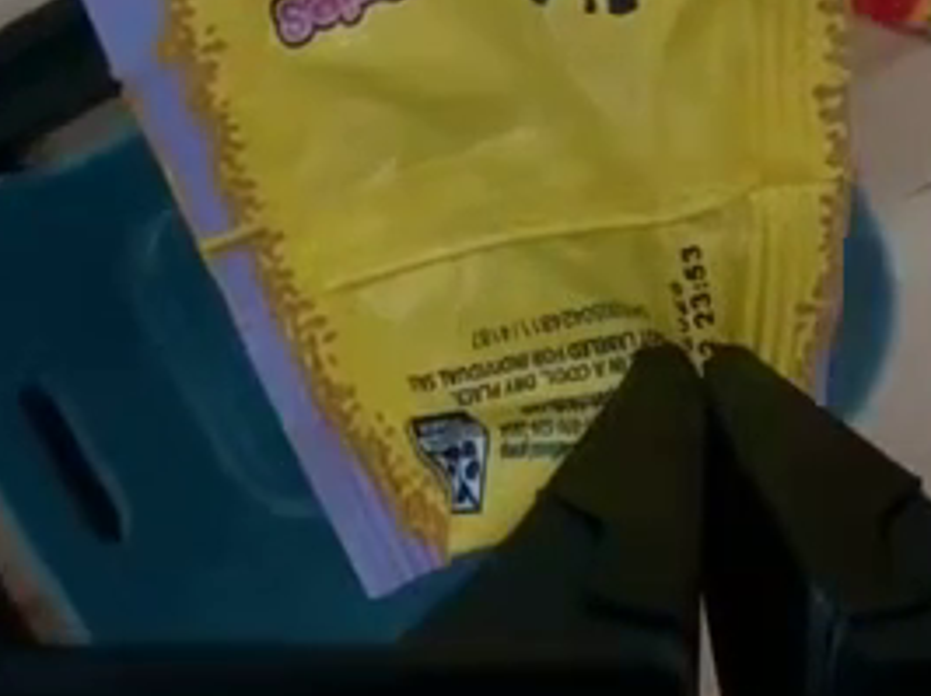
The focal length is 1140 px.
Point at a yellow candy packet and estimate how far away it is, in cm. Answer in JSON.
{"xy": [491, 124], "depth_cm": 10.9}
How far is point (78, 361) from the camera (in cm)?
23.0
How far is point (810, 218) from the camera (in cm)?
10.6
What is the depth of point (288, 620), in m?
0.25
